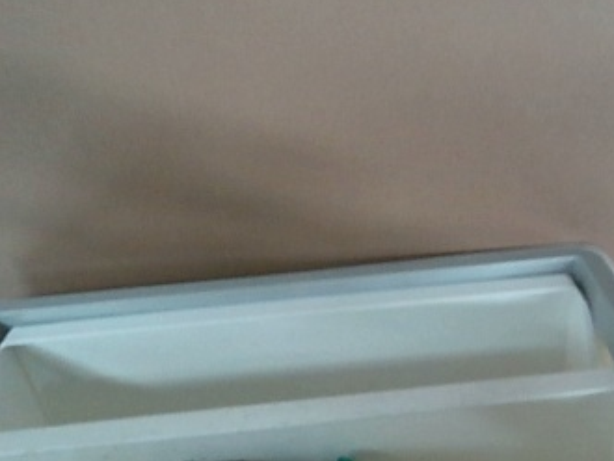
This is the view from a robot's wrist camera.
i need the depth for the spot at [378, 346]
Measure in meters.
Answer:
~0.321 m
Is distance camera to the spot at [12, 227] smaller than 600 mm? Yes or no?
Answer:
yes
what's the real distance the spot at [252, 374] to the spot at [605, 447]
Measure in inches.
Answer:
~6.1 in
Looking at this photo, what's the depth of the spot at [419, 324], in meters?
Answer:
~0.314 m
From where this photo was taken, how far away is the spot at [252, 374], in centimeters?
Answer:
~33.0 cm
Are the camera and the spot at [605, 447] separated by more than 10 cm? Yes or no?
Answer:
yes
